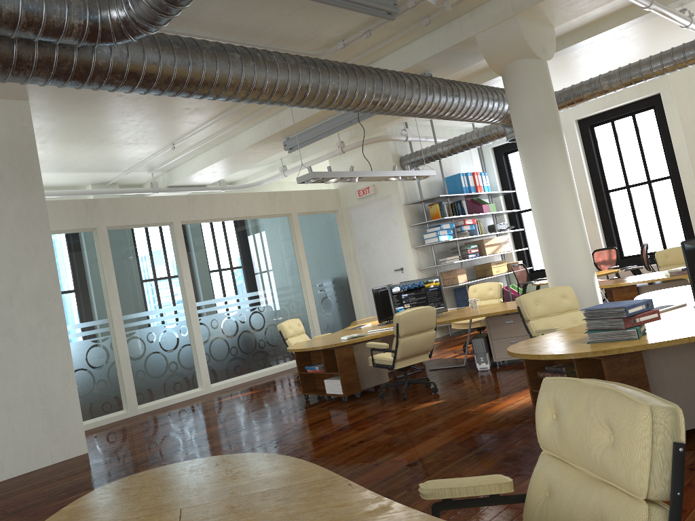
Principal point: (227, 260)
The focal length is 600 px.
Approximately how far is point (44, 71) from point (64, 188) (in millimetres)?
8413

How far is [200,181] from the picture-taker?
1295 cm

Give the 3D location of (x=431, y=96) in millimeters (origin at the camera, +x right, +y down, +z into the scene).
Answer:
(2487, -1998, 7336)

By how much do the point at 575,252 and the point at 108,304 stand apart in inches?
256

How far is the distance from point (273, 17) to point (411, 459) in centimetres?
470

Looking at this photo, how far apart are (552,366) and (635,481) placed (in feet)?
10.0

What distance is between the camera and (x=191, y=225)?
10837mm

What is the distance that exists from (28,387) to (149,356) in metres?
3.06

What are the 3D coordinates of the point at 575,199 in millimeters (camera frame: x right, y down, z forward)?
(4124, -728, 7135)

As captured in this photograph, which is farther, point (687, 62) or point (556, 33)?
point (556, 33)

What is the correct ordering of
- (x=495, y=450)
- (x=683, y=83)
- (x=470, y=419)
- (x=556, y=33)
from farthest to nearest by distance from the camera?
(x=683, y=83), (x=556, y=33), (x=470, y=419), (x=495, y=450)

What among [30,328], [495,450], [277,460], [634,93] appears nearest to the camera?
[277,460]

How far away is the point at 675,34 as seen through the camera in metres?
9.86

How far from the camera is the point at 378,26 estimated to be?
7225 millimetres

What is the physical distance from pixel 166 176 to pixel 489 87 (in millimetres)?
6679

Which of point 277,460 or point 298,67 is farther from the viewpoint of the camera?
point 298,67

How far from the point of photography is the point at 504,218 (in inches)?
563

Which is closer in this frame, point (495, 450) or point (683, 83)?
point (495, 450)

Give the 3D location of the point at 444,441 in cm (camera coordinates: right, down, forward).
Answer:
(182, 152, 505)

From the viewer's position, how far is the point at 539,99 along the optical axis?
7.19m

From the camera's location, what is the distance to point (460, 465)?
440 centimetres

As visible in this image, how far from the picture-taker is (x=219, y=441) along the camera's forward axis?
660 cm

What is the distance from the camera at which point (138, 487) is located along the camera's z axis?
8.84 ft
